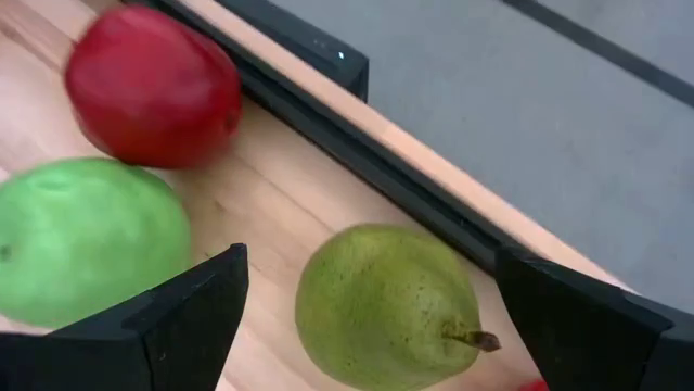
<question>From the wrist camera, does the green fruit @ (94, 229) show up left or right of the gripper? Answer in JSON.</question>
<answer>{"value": "left"}</answer>
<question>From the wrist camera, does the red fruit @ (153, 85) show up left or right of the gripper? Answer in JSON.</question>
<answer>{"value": "left"}</answer>
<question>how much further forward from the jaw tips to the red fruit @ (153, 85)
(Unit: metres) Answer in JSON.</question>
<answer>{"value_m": 0.07}</answer>
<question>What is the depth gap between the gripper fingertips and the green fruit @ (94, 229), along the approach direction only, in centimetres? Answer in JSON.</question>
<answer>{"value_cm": 3}</answer>
